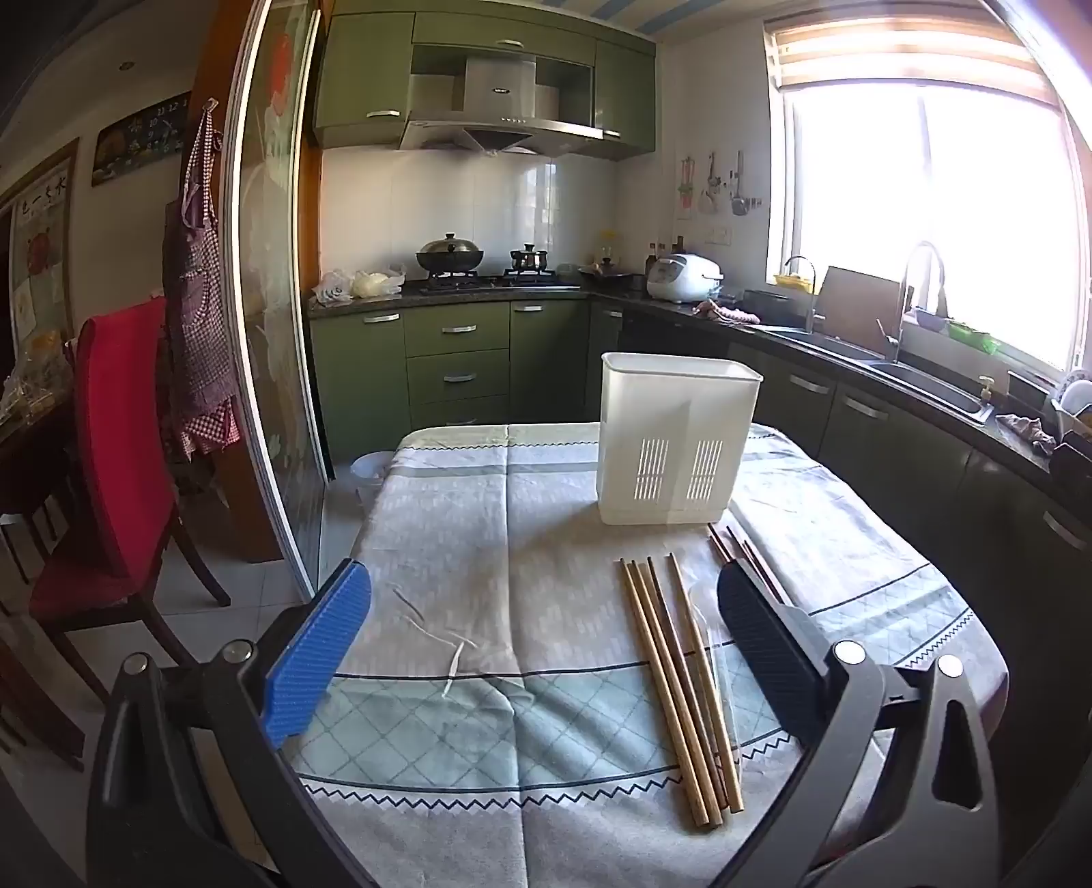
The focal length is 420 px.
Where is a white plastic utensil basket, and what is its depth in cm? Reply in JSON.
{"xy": [676, 417], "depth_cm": 35.4}
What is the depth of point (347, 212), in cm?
177.2
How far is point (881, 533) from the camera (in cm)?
37.6
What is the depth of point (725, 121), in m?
1.45
